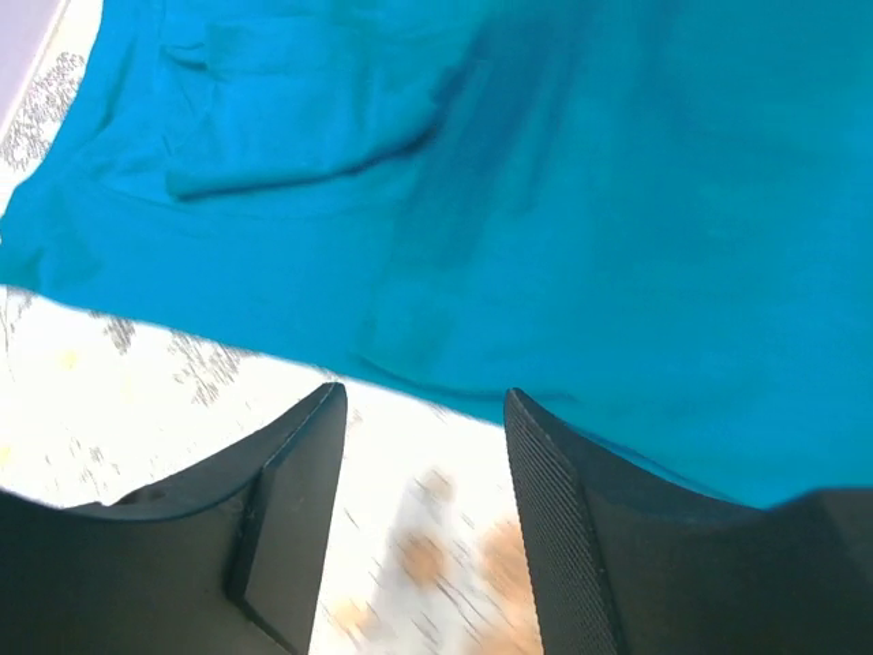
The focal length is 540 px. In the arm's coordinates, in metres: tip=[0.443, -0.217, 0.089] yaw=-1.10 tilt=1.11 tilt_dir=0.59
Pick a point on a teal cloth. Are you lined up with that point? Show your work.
Teal cloth: pixel (598, 208)
Spot straight below the gripper: (463, 413)
Gap right in the picture ≈ 0.056 m
Gap up in the picture ≈ 0.076 m
Picture right, in the arm's axes = (cos(yaw), sin(yaw)) = (cos(-1.10), sin(-1.10)) = (0.454, -0.891)
Picture up, in the arm's axes = (-sin(yaw), cos(yaw)) = (0.891, 0.454)
Move = gap right × picture right + gap up × picture up = 0.056 × (0.454, -0.891) + 0.076 × (0.891, 0.454) = (0.093, -0.015) m
Goal = tip + move = (0.443, -0.217) + (0.093, -0.015) = (0.536, -0.232) m
Distance to move = √(0.093² + (-0.015)²) = 0.094 m
Lined up (within 0.02 m)? 0.094 ≥ 0.02, so no
